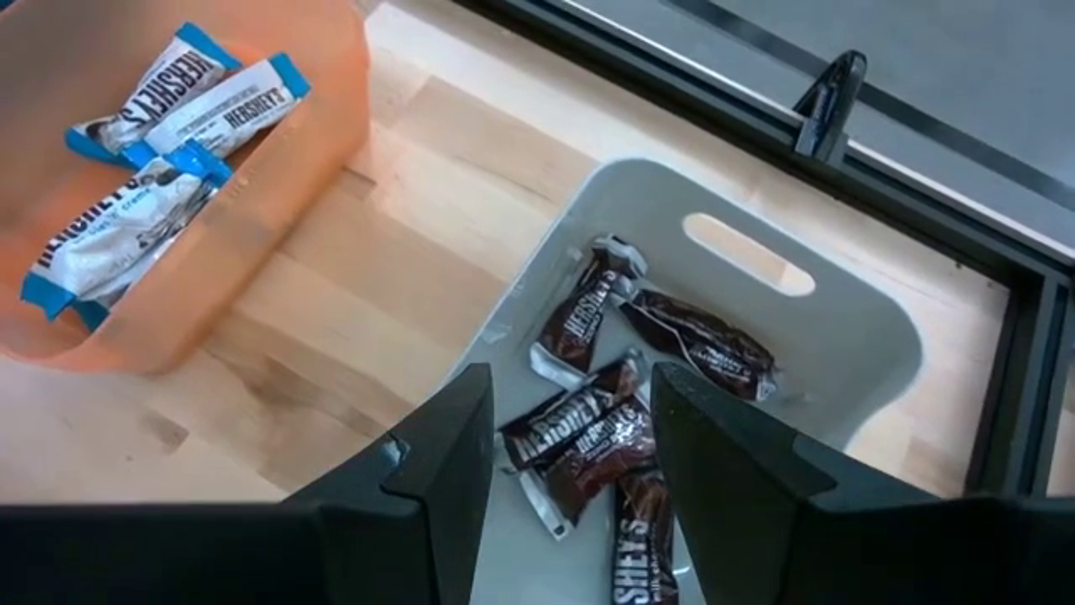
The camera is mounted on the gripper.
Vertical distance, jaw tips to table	14.5 centimetres
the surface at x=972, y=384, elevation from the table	0.0 centimetres
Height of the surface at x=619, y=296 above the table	2.2 centimetres
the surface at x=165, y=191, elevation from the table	3.4 centimetres
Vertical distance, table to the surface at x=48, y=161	1.7 centimetres
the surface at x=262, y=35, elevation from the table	1.8 centimetres
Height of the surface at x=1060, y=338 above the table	1.9 centimetres
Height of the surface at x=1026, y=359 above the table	1.6 centimetres
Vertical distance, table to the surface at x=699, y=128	0.0 centimetres
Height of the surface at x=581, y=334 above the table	1.9 centimetres
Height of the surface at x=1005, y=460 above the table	1.5 centimetres
